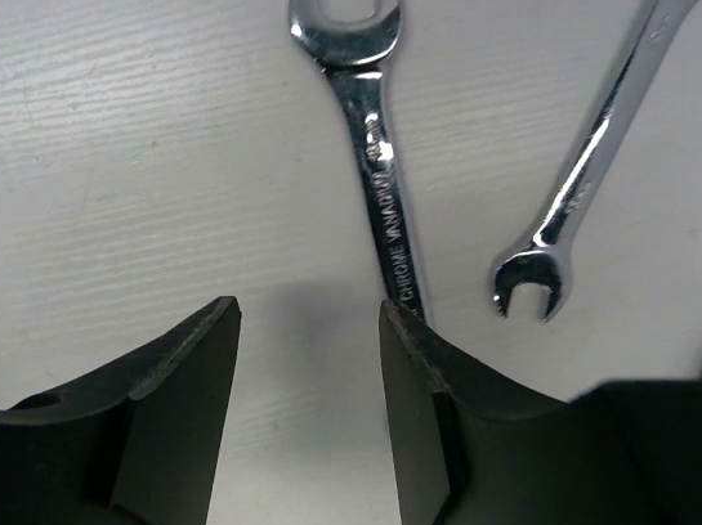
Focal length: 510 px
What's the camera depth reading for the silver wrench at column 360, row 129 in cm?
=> approx. 17 centimeters
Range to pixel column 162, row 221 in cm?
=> approx. 17 centimeters
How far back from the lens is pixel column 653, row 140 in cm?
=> approx. 18 centimeters
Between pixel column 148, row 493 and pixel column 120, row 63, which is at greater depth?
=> pixel column 120, row 63
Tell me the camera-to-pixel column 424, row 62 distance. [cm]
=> approx. 17 centimeters
